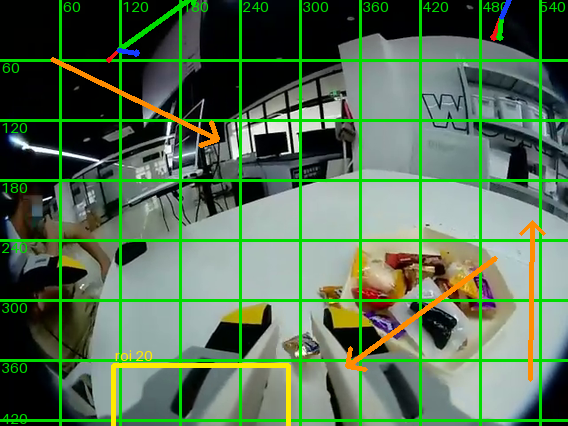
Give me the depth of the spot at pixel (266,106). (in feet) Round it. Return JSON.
{"answer_ft": 14}
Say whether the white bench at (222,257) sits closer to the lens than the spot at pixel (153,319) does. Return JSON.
{"answer": false}
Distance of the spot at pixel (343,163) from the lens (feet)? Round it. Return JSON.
{"answer_ft": 8}
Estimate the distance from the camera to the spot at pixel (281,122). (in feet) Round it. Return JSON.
{"answer_ft": 13}
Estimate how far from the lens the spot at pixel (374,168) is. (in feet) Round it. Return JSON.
{"answer_ft": 8}
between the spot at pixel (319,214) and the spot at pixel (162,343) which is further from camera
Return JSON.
{"answer": "spot at pixel (319,214)"}
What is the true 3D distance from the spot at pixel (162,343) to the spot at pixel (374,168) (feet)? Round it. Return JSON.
{"answer_ft": 9}
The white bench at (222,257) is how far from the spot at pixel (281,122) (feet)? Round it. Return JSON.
{"answer_ft": 15}
